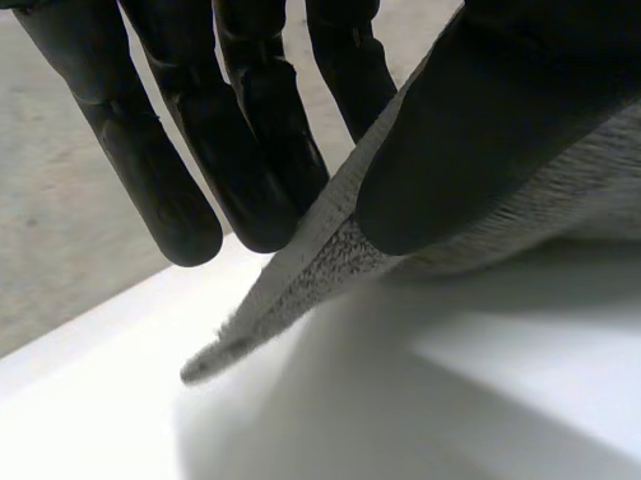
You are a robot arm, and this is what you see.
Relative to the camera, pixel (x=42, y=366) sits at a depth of 38.4 centimetres.
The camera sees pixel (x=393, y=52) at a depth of 60.5 centimetres.
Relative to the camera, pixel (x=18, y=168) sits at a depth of 46.6 centimetres.
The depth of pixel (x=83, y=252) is 49.4 centimetres.
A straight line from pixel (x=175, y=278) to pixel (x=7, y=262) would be 16.3 centimetres long.
